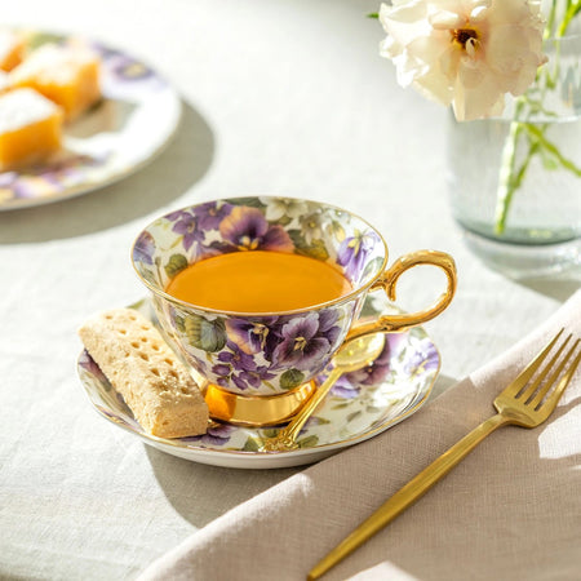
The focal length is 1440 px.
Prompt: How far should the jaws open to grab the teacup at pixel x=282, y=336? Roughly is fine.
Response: 9cm

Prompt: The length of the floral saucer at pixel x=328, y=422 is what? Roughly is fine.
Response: 13cm

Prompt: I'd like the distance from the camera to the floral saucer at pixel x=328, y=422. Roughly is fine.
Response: 57cm

